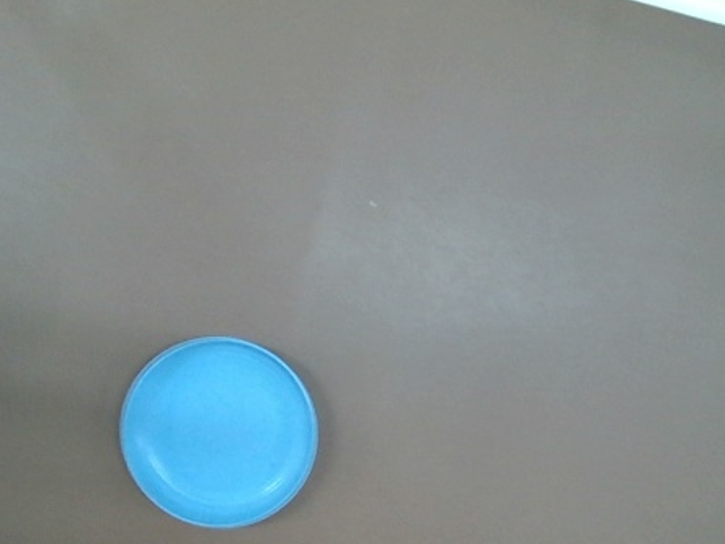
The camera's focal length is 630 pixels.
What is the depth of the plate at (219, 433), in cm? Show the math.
Physical size ≈ 20.0 cm
Edge pixels: (121, 432), (317, 432)
Size in the image = 317 − 121 = 196 px
Distance from the camera = focal length × physical size / size in the image = 630 × 20.0 / 196 = 64.3 cm
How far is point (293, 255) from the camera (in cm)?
65.2
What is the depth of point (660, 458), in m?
0.691
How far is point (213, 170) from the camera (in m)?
0.640
